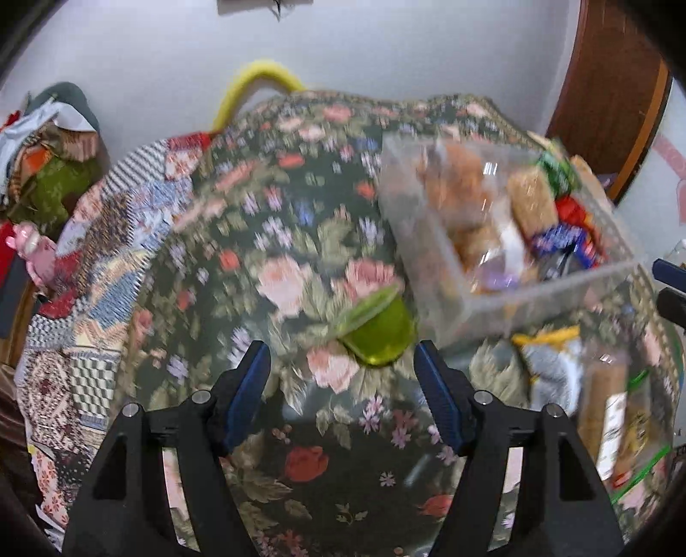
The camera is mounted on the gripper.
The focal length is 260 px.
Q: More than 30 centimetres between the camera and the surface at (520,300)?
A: No.
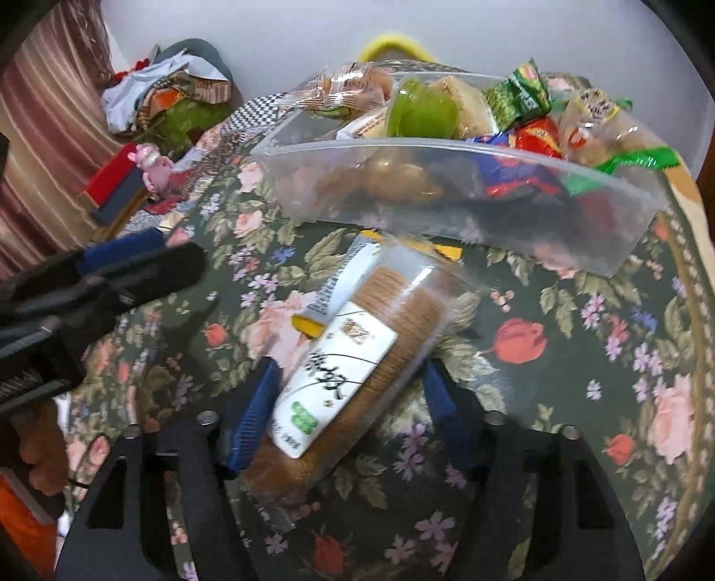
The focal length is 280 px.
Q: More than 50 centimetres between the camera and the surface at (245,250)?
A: No.
